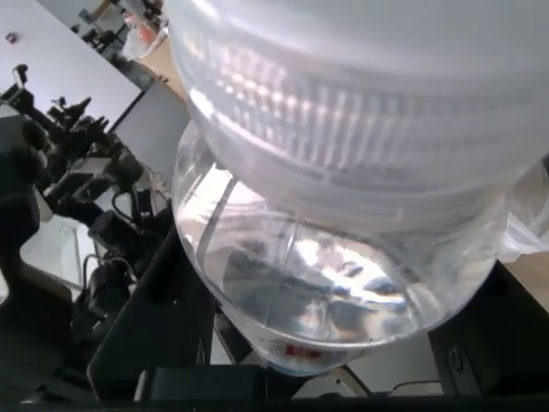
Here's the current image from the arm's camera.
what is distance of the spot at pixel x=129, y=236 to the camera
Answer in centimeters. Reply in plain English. It's about 58.1 centimeters away.
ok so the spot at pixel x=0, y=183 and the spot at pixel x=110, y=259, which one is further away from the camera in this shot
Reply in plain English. The spot at pixel x=110, y=259 is the farther one.
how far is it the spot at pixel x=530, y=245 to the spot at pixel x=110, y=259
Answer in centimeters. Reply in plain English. Looks like 60.5 centimeters.
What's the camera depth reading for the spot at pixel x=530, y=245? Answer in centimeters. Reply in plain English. 49.1 centimeters from the camera.
